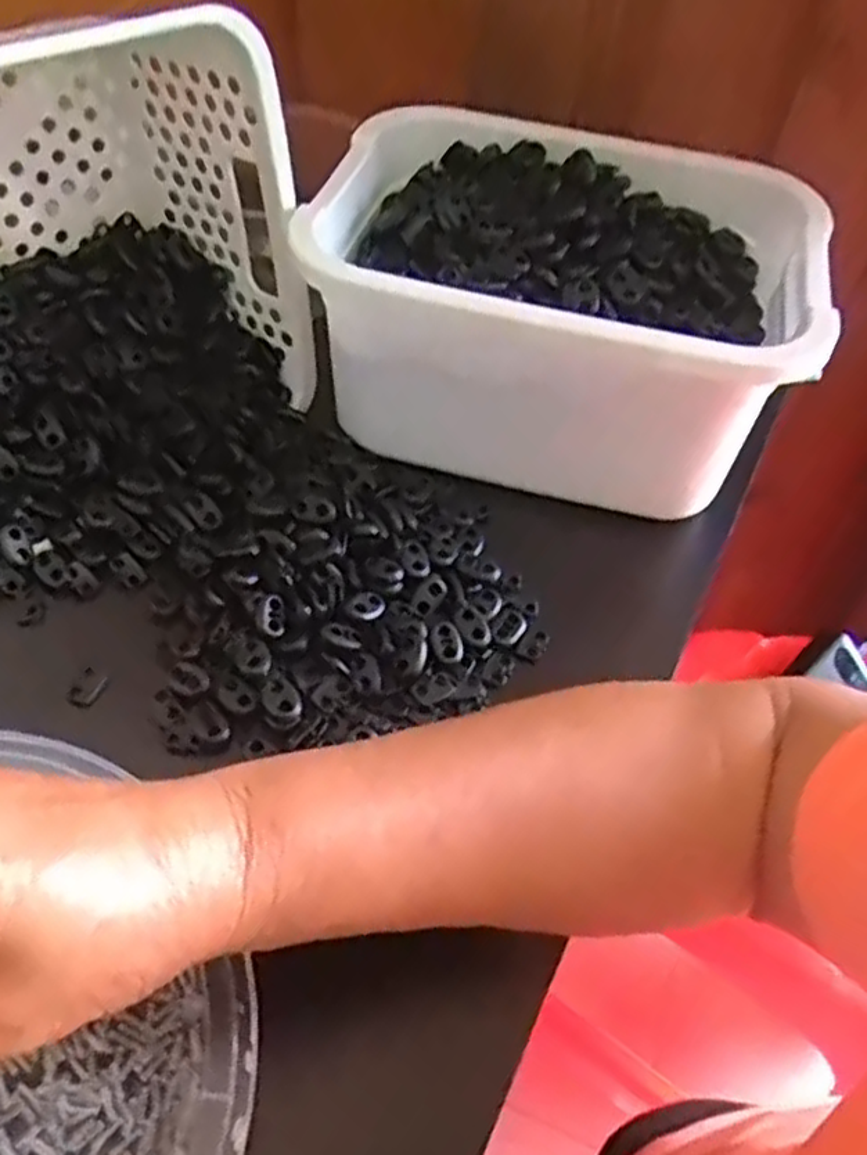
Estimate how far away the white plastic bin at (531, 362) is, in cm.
48.2
